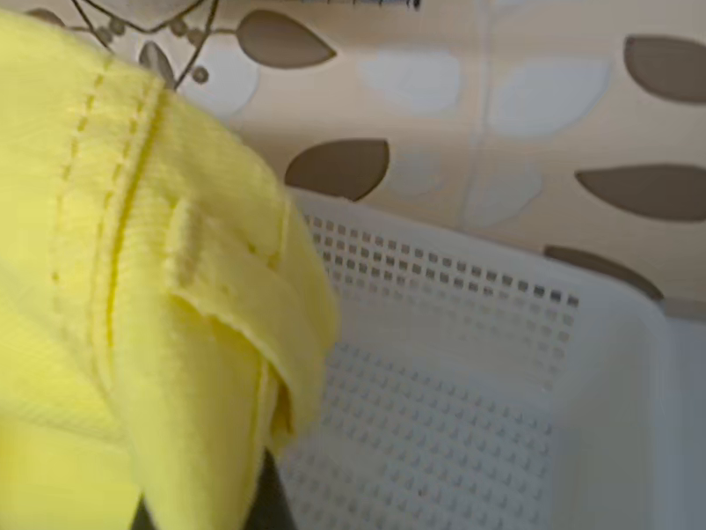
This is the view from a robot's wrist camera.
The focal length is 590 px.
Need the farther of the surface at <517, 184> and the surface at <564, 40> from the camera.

the surface at <517, 184>

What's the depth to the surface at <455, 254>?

18.4 in

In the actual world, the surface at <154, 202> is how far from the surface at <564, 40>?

17.4 in

